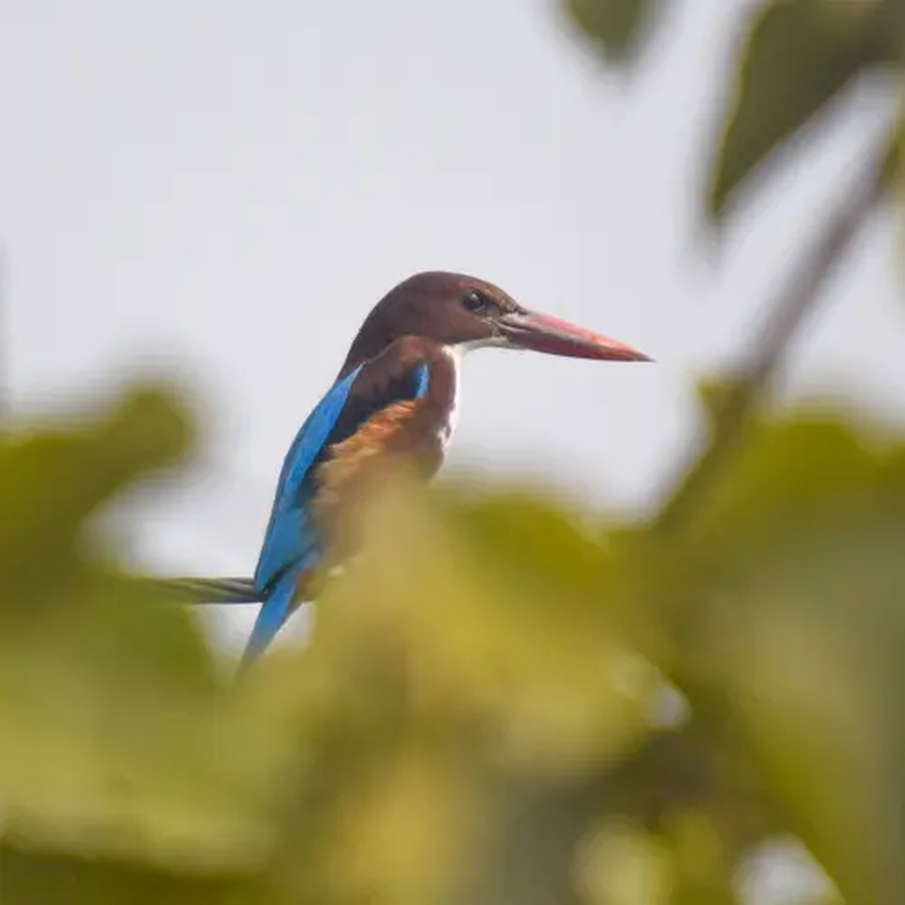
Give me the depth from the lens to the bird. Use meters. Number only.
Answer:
1.077
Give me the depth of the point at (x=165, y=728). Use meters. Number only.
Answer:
0.445
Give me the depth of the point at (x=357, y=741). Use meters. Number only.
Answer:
0.452
